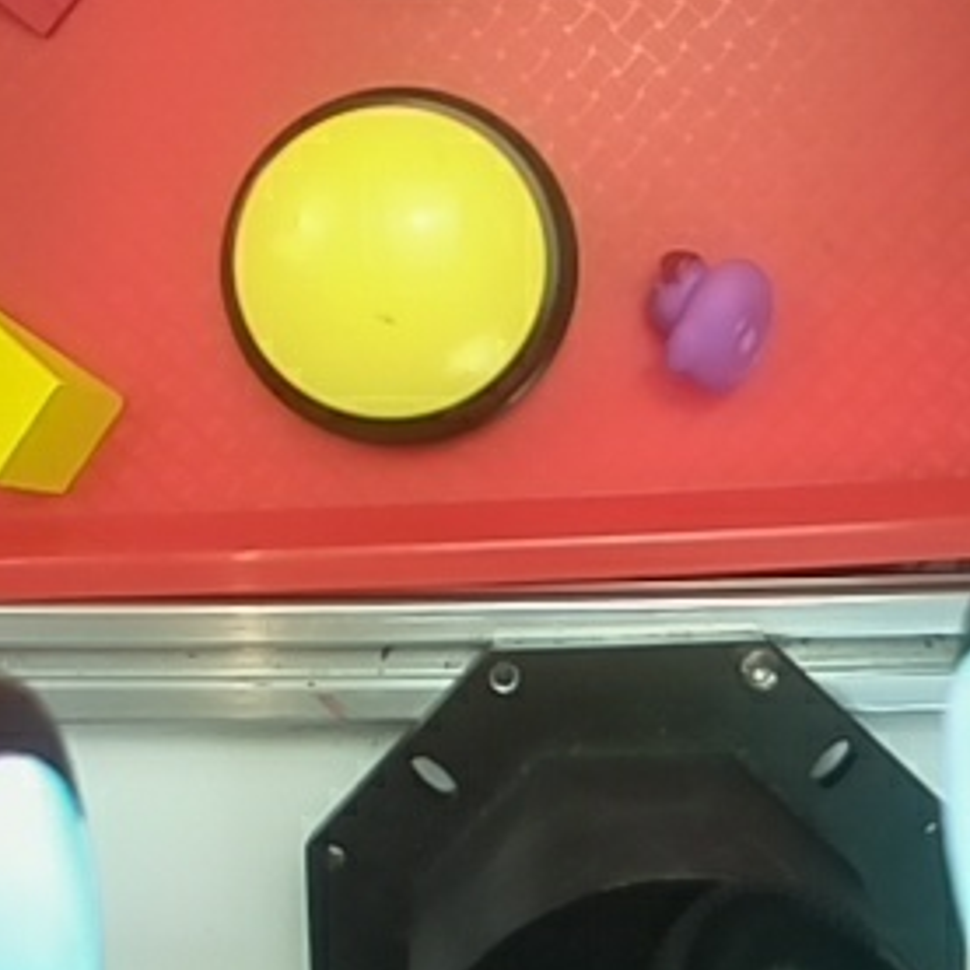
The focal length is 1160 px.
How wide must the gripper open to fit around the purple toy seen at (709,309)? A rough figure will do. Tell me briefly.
My estimate is 1 inch.
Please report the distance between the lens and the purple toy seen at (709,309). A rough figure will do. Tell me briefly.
Looks like 11 inches.
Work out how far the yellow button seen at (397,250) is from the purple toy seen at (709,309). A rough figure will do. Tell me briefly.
I'd say 3 inches.
